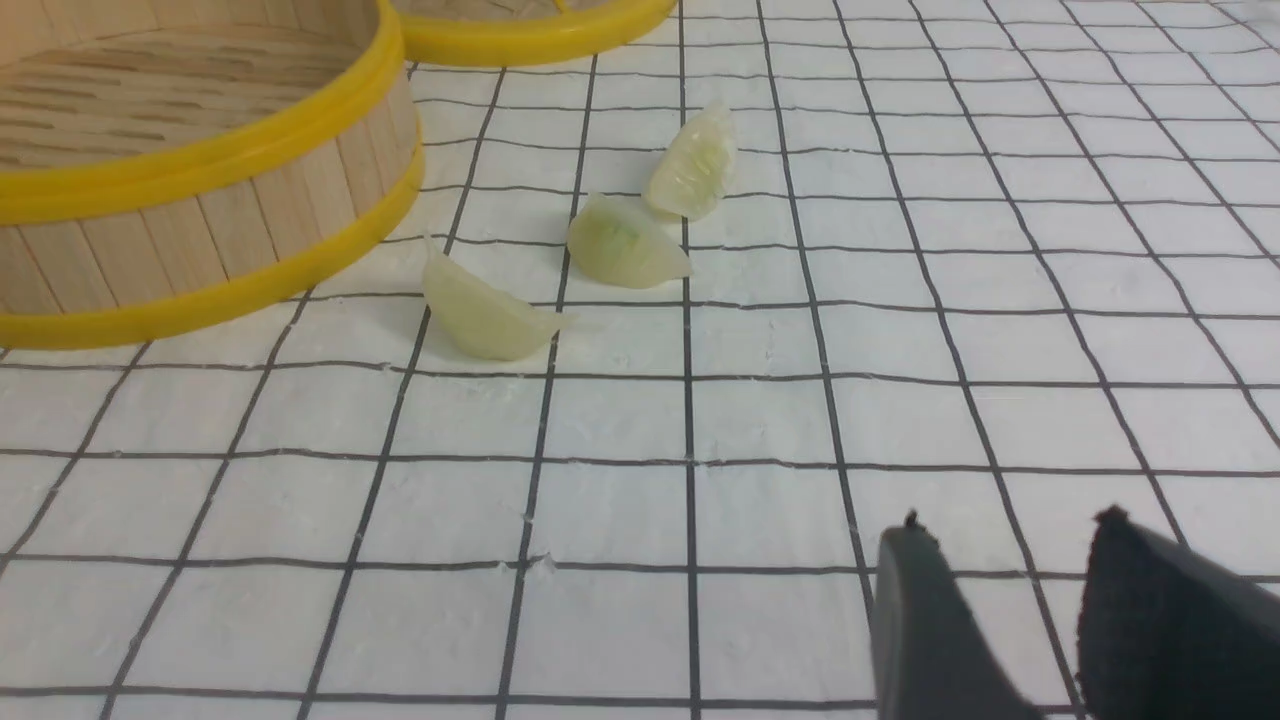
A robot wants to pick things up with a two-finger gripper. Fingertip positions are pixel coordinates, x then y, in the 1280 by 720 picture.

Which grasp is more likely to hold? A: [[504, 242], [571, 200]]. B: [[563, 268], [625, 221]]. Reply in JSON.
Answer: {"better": "B", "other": "misses"}

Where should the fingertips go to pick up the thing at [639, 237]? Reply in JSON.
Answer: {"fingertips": [[578, 292], [659, 216]]}

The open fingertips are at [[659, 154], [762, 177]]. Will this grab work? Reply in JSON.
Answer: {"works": true}

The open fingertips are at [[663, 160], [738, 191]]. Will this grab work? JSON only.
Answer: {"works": true}

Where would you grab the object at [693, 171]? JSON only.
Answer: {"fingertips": [[634, 152], [781, 189]]}

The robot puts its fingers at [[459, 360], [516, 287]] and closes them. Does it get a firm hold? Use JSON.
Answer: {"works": true}

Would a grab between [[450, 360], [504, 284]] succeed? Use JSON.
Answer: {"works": true}

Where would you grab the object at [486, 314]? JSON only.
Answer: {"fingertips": [[445, 361], [509, 281]]}

